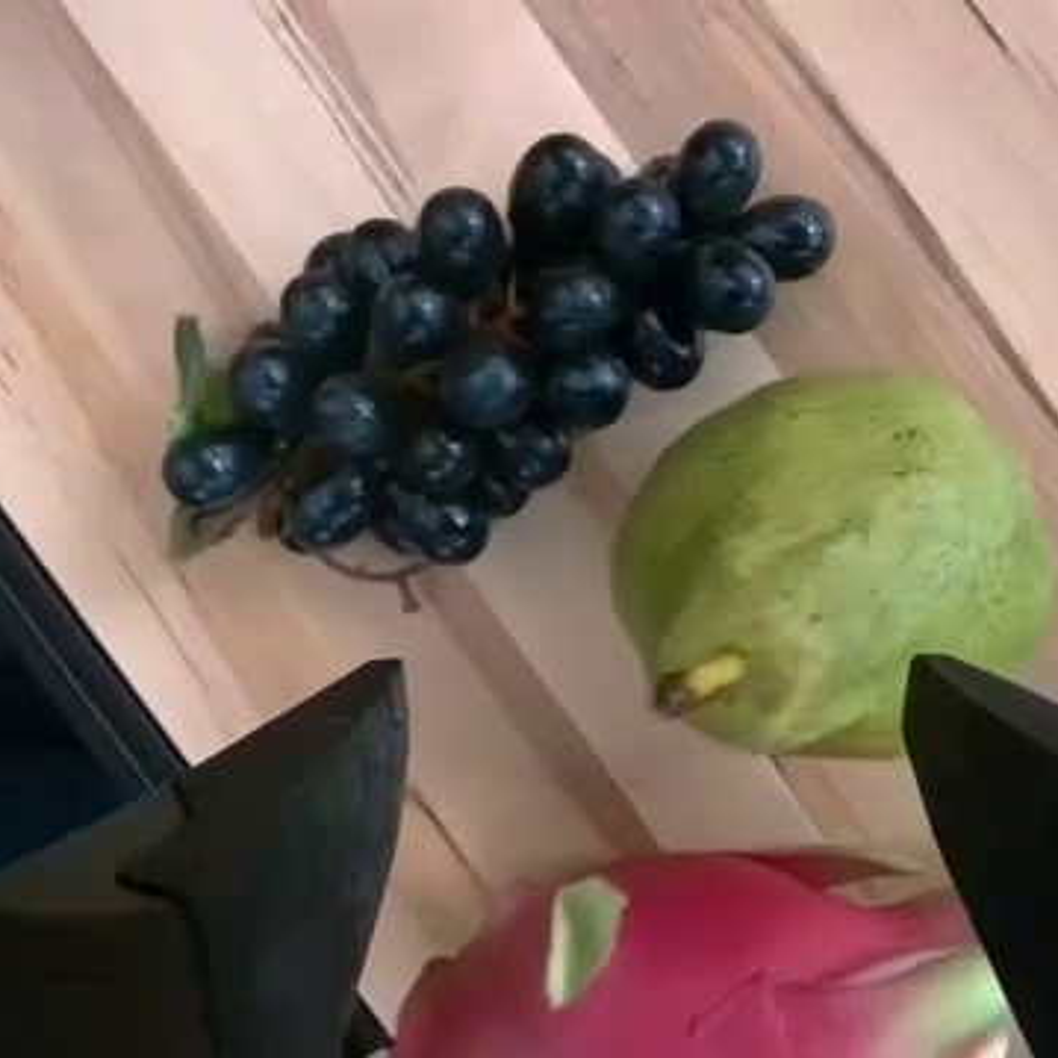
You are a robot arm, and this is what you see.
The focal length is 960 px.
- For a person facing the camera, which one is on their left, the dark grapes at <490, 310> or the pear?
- the pear
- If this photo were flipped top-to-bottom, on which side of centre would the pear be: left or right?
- right
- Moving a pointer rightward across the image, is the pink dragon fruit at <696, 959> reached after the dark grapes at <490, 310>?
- yes
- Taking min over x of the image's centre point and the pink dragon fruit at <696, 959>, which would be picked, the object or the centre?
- the centre
